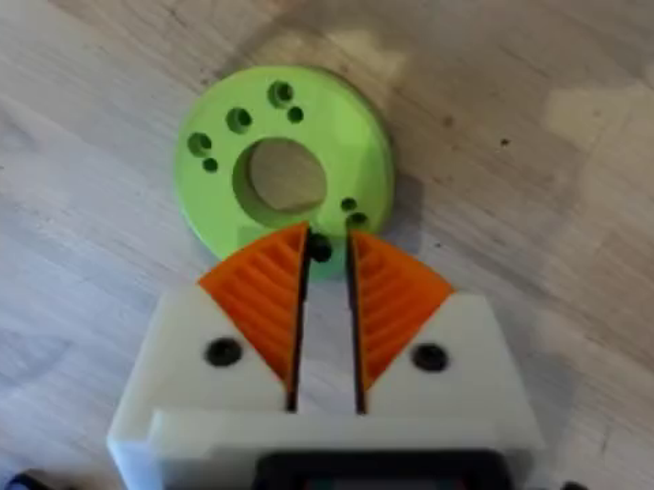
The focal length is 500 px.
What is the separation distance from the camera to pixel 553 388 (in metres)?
0.24

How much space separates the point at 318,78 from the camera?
0.19 meters

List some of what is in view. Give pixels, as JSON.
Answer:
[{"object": "disc", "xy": [281, 136]}]

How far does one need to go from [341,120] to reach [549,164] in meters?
0.09

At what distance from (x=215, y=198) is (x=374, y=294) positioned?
0.267 ft

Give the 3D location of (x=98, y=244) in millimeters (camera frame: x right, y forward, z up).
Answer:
(-111, 241, 0)

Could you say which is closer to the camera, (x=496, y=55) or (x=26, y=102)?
(x=496, y=55)

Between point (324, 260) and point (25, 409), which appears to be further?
point (25, 409)

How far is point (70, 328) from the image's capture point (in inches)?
10.34

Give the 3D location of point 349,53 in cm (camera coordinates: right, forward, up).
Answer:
(0.9, 19.5, 7.5)

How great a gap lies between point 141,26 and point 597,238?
20.8cm

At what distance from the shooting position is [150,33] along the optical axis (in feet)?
0.66

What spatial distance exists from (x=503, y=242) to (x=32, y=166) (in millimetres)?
217

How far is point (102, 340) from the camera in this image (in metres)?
0.26

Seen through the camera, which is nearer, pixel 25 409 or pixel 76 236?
pixel 76 236

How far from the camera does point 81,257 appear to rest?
245 mm

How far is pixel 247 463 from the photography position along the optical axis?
101mm

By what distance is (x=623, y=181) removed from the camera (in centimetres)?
20.1
